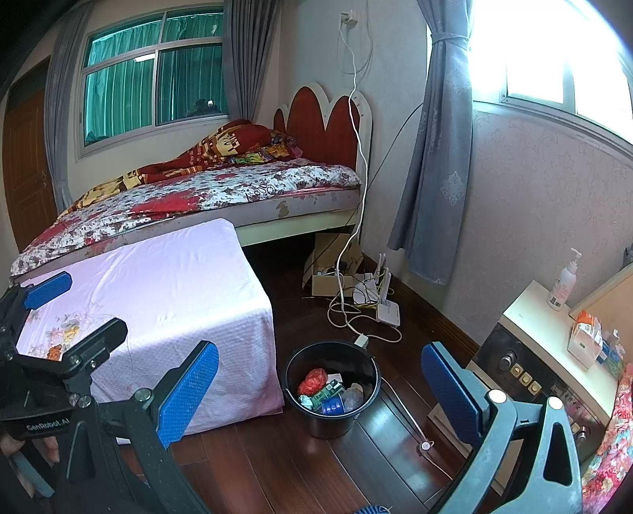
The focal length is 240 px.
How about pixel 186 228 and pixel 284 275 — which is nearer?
pixel 186 228

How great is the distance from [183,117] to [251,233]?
179.4cm

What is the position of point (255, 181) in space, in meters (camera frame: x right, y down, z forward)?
(-0.285, -0.409, 1.011)

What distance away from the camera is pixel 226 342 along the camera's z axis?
18.30 inches

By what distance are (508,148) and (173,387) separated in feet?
3.056

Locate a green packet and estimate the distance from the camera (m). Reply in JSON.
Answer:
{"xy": [328, 391], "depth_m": 0.626}

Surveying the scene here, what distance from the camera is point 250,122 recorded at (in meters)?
1.738

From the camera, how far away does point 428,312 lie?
1.034 metres

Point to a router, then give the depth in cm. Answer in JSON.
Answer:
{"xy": [387, 312], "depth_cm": 105.0}

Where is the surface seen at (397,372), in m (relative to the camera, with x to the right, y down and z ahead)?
(0.294, 0.376, 0.827)

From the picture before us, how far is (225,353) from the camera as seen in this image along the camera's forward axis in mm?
479

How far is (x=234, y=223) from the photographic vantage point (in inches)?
37.67

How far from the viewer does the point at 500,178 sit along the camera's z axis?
59.9cm

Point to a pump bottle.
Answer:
(563, 282)

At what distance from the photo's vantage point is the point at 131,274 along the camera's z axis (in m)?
0.546

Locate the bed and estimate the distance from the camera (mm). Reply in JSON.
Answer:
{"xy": [197, 189], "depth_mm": 962}

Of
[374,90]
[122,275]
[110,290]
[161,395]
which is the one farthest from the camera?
[374,90]

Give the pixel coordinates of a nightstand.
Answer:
(554,355)

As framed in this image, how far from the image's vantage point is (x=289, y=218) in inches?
42.93

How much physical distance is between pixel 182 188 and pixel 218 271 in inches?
29.26

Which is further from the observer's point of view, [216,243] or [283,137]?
[283,137]

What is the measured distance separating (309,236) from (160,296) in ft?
3.318
